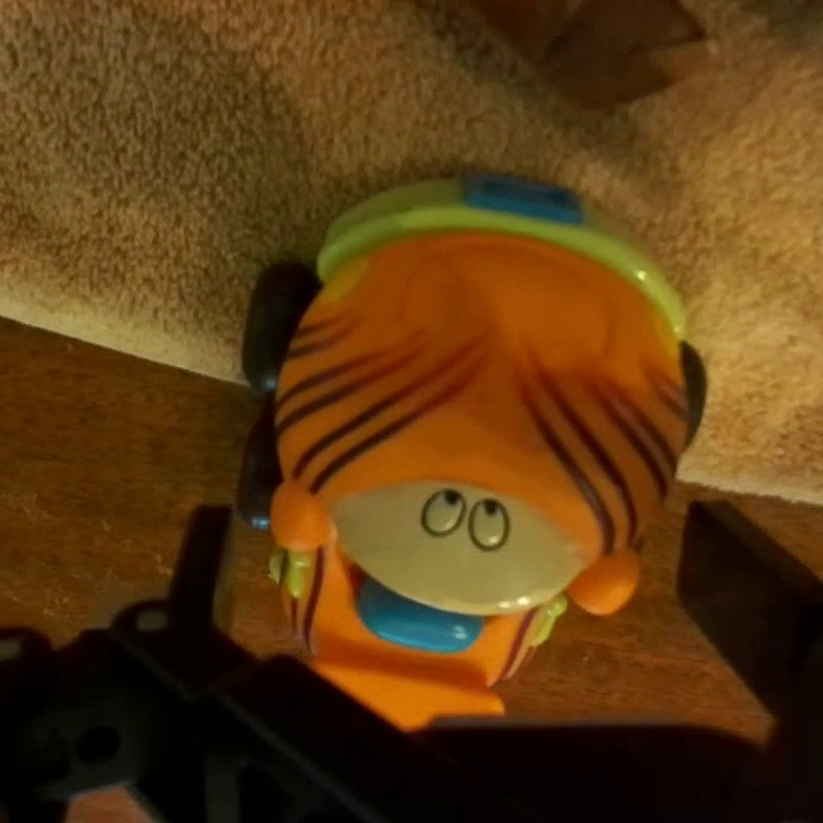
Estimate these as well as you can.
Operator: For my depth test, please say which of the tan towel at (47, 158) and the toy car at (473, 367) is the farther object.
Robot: The tan towel.
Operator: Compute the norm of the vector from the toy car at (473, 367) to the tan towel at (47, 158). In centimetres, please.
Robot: 10.6 cm.
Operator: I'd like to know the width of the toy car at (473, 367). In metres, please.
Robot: 0.098 m.
